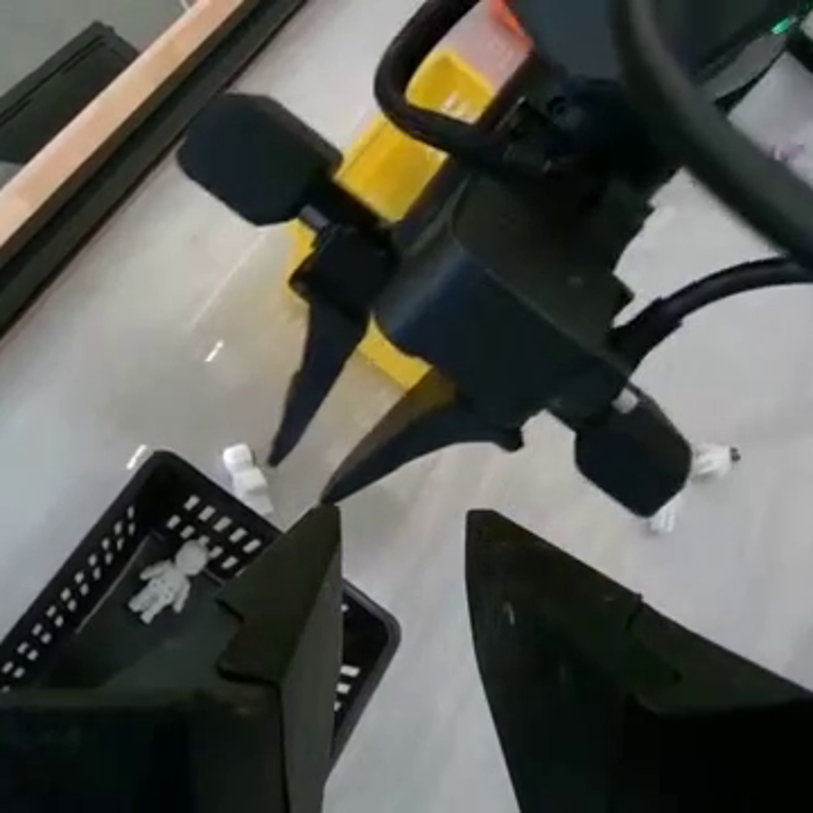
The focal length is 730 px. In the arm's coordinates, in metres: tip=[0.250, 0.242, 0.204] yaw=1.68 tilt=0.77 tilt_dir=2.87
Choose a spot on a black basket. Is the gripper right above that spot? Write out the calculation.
Black basket: at (170, 509)
Spot straight below the gripper: (196, 629)
Error right in the image: about -0.017 m
Error up in the image: about 0.041 m
Image right, in the arm's axes = (cos(yaw), sin(yaw)) = (cos(1.68), sin(1.68)) = (-0.109, 0.994)
Image up, in the arm's axes = (-sin(yaw), cos(yaw)) = (-0.994, -0.109)
Move = error right * image right + error up * image up = -0.017 * (-0.109, 0.994) + 0.041 * (-0.994, -0.109) = (-0.039, -0.021) m
New position = tip + move = (0.250, 0.242) + (-0.039, -0.021) = (0.211, 0.221) m
Distance to move = sqrt((-0.039)^2 + (-0.021)^2) = 0.044 m
Lined up (within 0.02 m)? 0.044 >= 0.02, so no
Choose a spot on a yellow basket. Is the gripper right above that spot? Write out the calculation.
Yellow basket: at (391, 165)
Spot straight below the gripper: (196, 629)
Error right in the image: about 0.088 m
Error up in the image: about 0.240 m
Image right, in the arm's axes = (cos(yaw), sin(yaw)) = (cos(1.68), sin(1.68)) = (-0.109, 0.994)
Image up, in the arm's axes = (-sin(yaw), cos(yaw)) = (-0.994, -0.109)
Move = error right * image right + error up * image up = 0.088 * (-0.109, 0.994) + 0.240 * (-0.994, -0.109) = (-0.248, 0.061) m
New position = tip + move = (0.250, 0.242) + (-0.248, 0.061) = (0.002, 0.303) m
Distance to move = sqrt((-0.248)^2 + 0.061^2) = 0.255 m
Lined up (within 0.02 m)? 0.255 >= 0.02, so no
